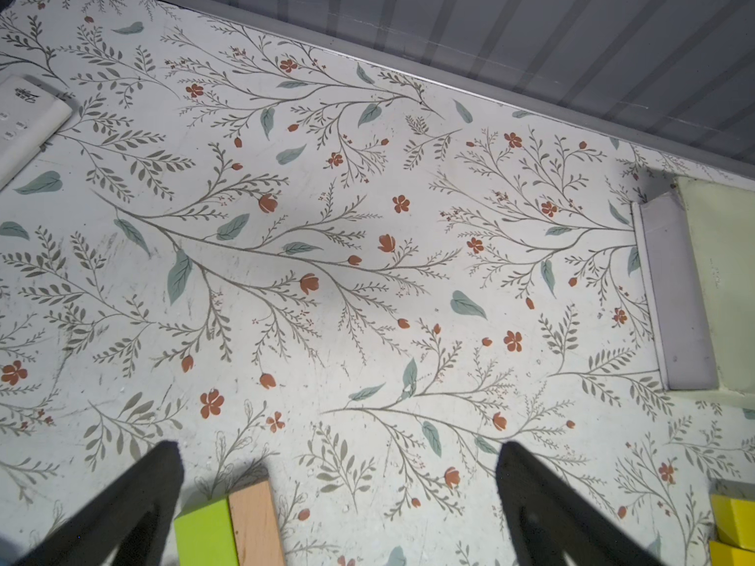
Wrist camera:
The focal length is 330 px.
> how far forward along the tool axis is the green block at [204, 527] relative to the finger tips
It's 4.7 centimetres.
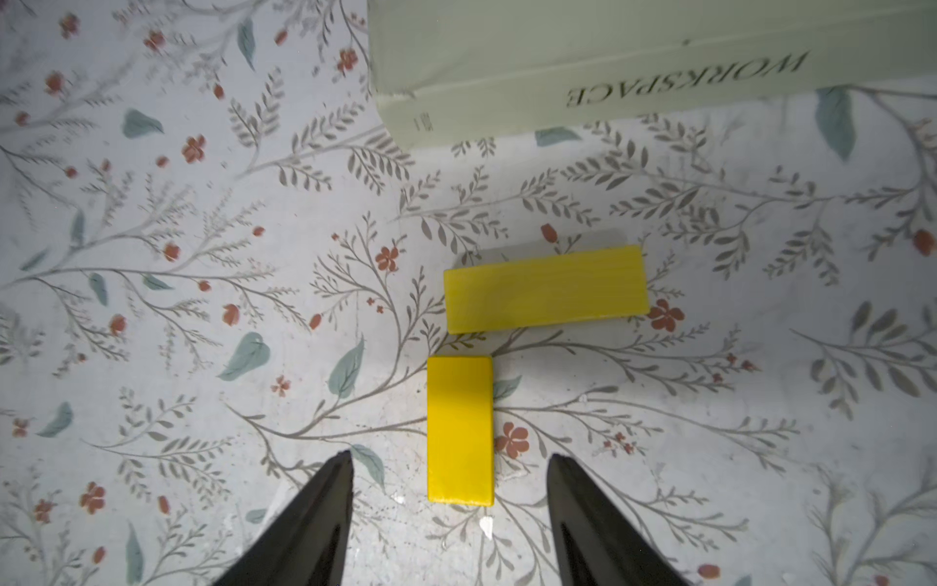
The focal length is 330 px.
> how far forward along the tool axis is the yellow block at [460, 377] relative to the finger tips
It's 5.5 centimetres.
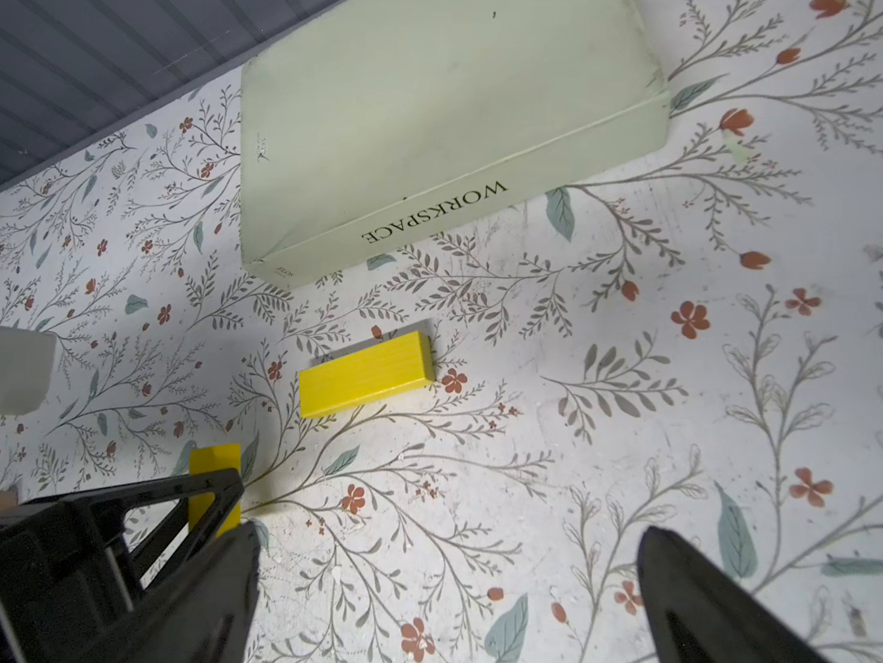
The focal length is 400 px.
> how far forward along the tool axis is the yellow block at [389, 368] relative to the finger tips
It's 14.2 centimetres.
